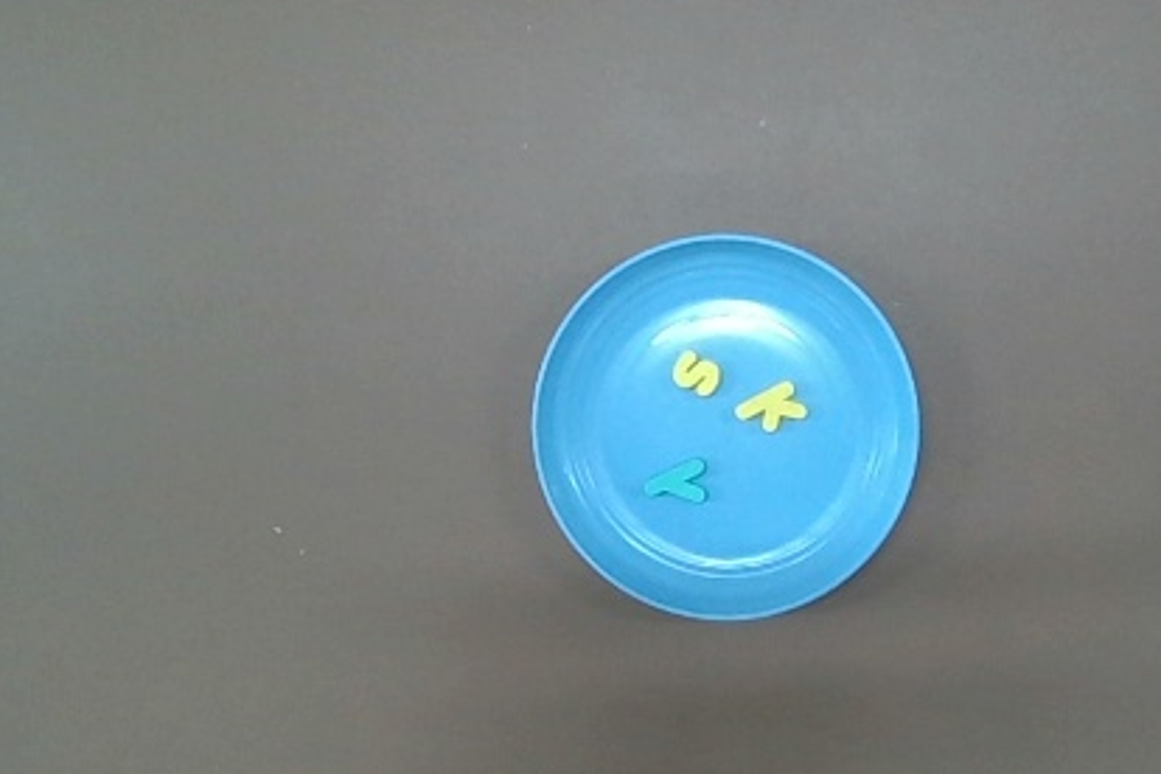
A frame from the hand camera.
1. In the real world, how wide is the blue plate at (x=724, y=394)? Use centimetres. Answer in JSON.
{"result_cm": 19.7}
